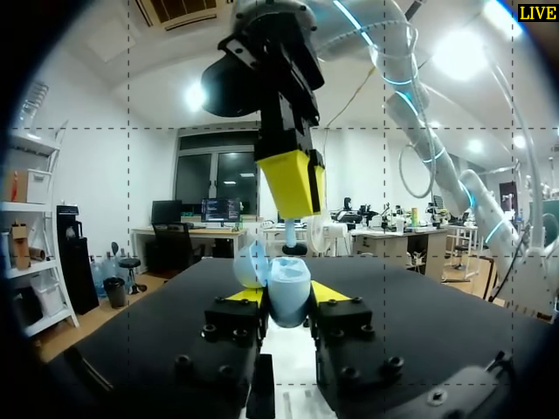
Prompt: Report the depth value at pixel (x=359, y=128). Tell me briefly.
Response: Pixel (x=359, y=128) sits 2.655 metres from the camera.

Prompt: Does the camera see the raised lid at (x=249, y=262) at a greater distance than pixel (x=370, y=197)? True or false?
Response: false

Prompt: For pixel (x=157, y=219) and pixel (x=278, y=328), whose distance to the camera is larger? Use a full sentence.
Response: Out of pixel (x=157, y=219) and pixel (x=278, y=328), the one further from the camera is pixel (x=157, y=219).

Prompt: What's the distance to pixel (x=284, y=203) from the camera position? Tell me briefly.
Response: The distance from the camera to pixel (x=284, y=203) is 0.106 metres.

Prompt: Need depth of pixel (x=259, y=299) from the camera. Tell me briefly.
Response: Judging by eye, pixel (x=259, y=299) is 0.097 metres from the camera.

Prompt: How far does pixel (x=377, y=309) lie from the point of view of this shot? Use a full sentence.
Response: The estimated depth of pixel (x=377, y=309) from the camera is 0.260 metres.

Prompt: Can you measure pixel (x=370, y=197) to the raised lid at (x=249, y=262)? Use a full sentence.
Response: From pixel (x=370, y=197) to the raised lid at (x=249, y=262) it is 2.855 metres.

